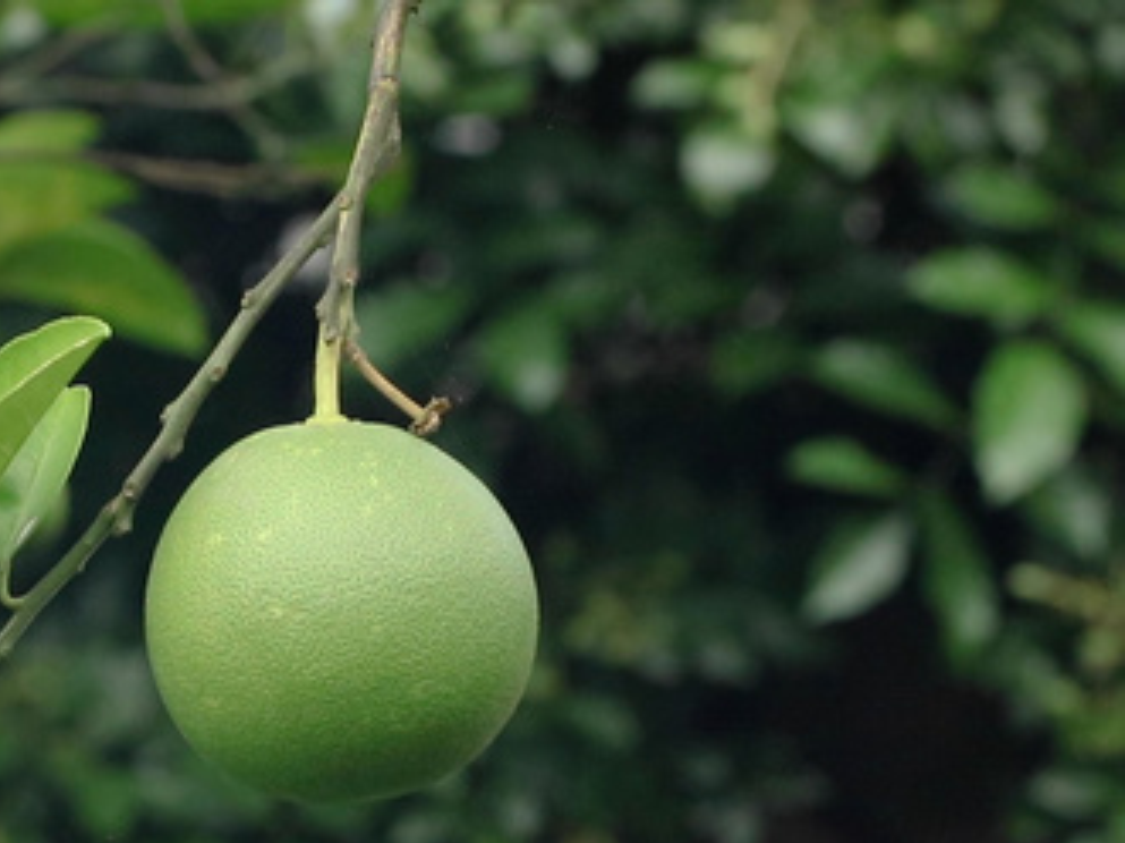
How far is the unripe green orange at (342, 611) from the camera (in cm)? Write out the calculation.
Edges: (144, 611), (540, 611)
True size ≈ 7.5 cm
Size in the image = 540 − 144 = 396 px
Focal length ≈ 4970 px
Distance from the camera = focal length × true size / size in the image = 4970 × 7.5 / 396 = 94.1 cm
